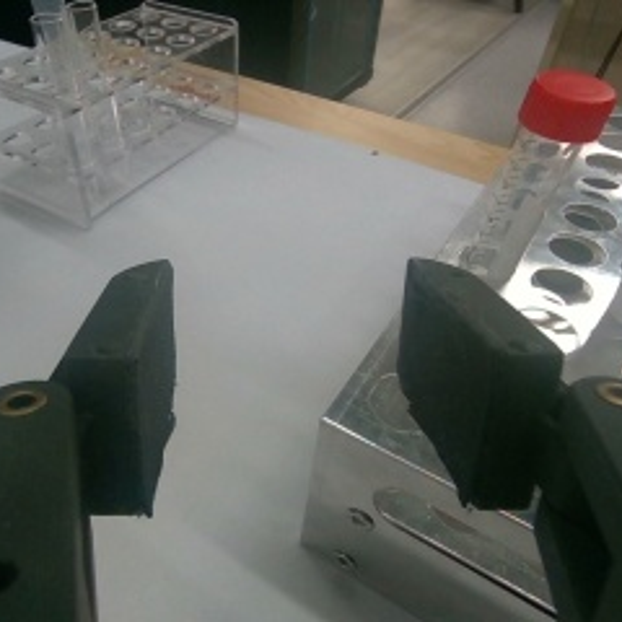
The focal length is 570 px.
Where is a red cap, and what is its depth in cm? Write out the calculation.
Pixel: (566, 107)
Edge pixels: (529, 89), (605, 122)
Size in pixels = √((605 - 529)² + (122 - 89)²) = 83 px
Real size ≈ 2.0 cm
Depth = focal length · real size / size in pixels = 570 · 2.0 / 83 = 13.7 cm
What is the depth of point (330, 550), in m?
0.184
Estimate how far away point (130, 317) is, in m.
0.086
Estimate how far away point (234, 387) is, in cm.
24.2
